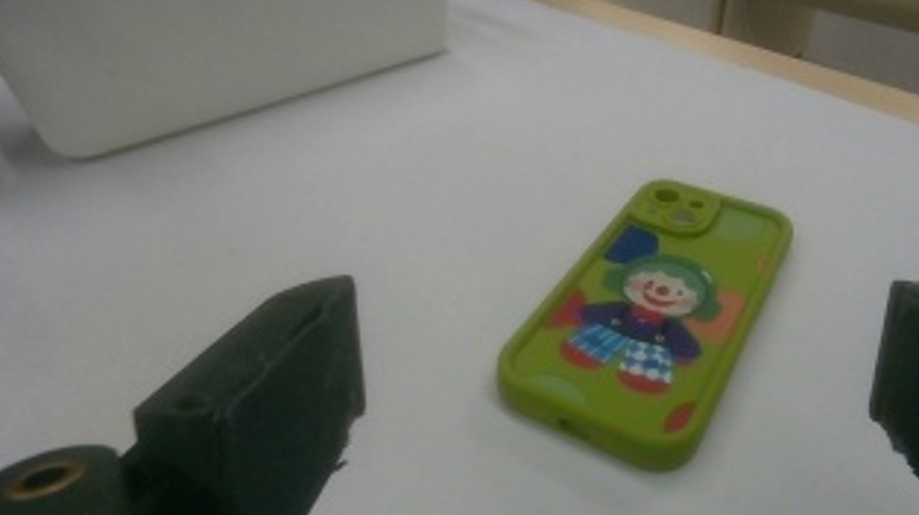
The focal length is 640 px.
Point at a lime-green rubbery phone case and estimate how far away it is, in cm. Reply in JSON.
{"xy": [616, 361], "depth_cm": 22.7}
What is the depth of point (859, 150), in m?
0.37
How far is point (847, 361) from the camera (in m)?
0.24
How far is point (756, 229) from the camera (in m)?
0.29
